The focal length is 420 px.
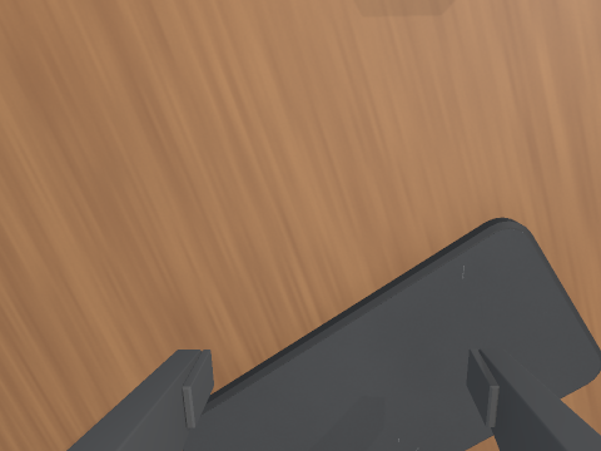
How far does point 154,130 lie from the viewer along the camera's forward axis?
0.134 metres

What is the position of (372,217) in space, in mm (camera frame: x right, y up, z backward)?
(24, 3, -136)

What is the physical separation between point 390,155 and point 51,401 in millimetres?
152

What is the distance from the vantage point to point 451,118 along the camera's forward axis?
126 millimetres

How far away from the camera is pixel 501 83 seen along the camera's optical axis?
12.2 centimetres

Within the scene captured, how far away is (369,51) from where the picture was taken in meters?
0.123

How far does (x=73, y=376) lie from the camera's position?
0.525 ft

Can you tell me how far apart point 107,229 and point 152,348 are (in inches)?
1.78

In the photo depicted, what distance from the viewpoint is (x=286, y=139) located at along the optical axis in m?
0.132

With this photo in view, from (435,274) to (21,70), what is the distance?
0.462 ft

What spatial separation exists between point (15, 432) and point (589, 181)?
0.225 meters

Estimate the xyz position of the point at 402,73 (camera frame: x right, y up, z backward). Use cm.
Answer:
(3.1, 4.6, -12.4)

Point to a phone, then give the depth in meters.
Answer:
(410, 357), 0.139 meters

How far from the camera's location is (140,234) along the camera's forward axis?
5.66 inches

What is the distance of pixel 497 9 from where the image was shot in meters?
0.117

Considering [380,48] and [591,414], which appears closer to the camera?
[380,48]
